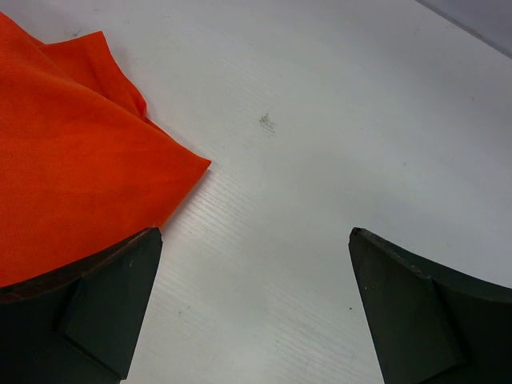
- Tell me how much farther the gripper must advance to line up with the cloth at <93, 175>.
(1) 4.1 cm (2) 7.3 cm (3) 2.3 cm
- 2
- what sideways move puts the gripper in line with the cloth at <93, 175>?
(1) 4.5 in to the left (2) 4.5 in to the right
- 1
